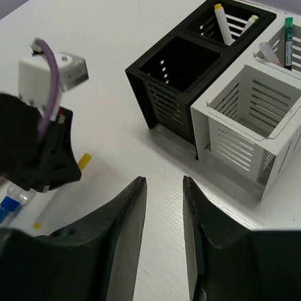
**How far does the white box near (256, 100) lie from the point of view of this shot?**
34 centimeters.

**Say whether pixel (79, 276) sits closer to the lens than the black box near (179, 62) does. Write 1 for yes and 0 for no.**
1

**Is pixel (69, 97) more in the foreground than pixel (111, 290)? Write 1 for yes and 0 for no.**
0

**For pixel (53, 5) and pixel (71, 94), whose distance to the camera is larger?**
Pixel (53, 5).

**What depth does the camera see pixel (187, 130) at?**
39 centimeters.

**Between the white box near (256, 100) and the black box near (179, 62), how far is it?**
13 centimeters.

